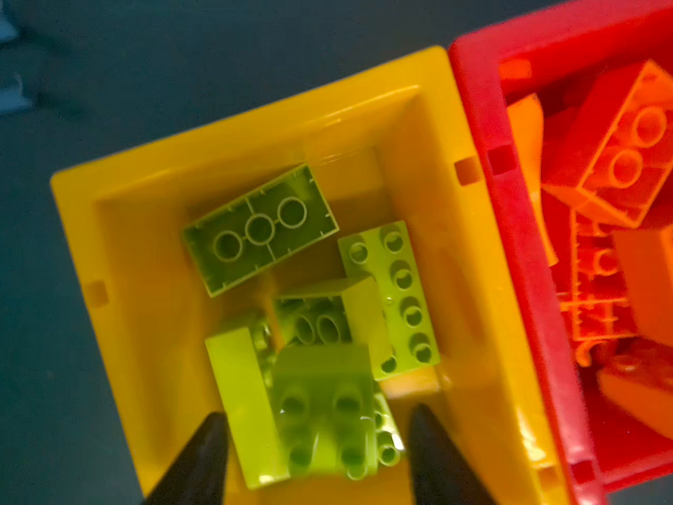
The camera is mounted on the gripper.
[request] left shift needed to align gripper with the lime green lego at (x=269, y=224)? Answer yes or no.
[reply] Yes.
[request] Left or right of the claw is the yellow bin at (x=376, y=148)?
[reply] Right.
[request] In camera terms, does the TCP go up or down to point at the yellow bin?
[reply] Up.
